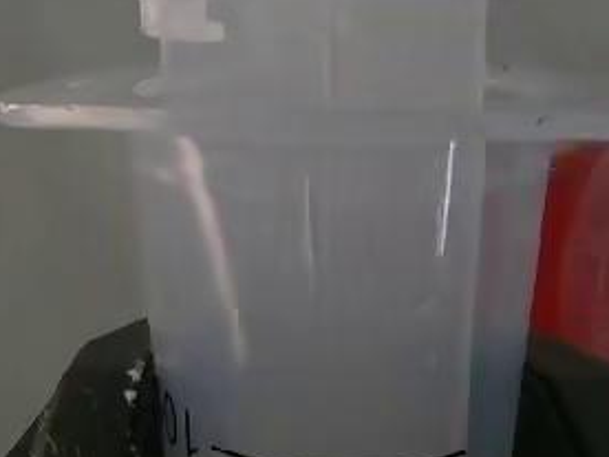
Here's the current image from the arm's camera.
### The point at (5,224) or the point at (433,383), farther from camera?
the point at (5,224)

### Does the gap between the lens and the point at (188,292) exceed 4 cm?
yep

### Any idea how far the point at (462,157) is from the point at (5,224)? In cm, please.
6.7 cm

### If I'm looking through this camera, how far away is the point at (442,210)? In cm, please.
7.2 cm

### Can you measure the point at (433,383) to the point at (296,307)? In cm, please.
1.3 cm

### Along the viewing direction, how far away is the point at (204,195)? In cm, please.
7.3 cm

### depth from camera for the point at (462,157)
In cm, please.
7.2 cm

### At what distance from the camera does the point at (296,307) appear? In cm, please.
7.2 cm

